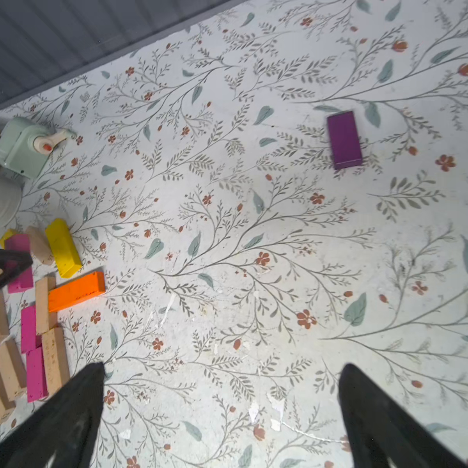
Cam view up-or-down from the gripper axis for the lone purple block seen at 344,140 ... up
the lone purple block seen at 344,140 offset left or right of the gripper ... right by 13.6 centimetres
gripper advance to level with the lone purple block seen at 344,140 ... 24.8 centimetres
